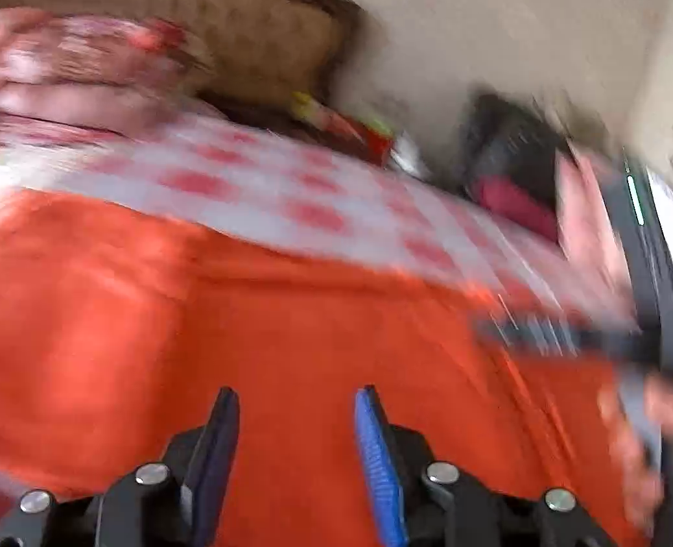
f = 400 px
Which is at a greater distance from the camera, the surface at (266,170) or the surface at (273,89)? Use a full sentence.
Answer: Of the surface at (266,170) and the surface at (273,89), the one farther from the camera is the surface at (273,89).
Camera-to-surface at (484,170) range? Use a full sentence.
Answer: The surface at (484,170) lies at roughly 1.29 metres from the camera.
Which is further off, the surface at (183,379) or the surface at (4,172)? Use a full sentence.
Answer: In this photo, of the surface at (183,379) and the surface at (4,172), the more distant one is the surface at (4,172).
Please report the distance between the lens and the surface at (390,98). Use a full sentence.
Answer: By my estimate, the surface at (390,98) is 1.52 metres from the camera.
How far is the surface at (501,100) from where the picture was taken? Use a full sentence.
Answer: The camera sees the surface at (501,100) at a depth of 1.30 metres.
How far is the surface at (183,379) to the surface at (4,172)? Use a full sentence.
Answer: The Euclidean distance from the surface at (183,379) to the surface at (4,172) measures 0.85 metres.
